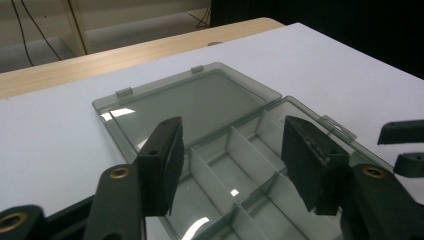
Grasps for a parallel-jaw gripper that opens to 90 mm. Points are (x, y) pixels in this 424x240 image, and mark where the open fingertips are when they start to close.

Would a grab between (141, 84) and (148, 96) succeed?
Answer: No

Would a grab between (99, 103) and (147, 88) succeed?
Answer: Yes

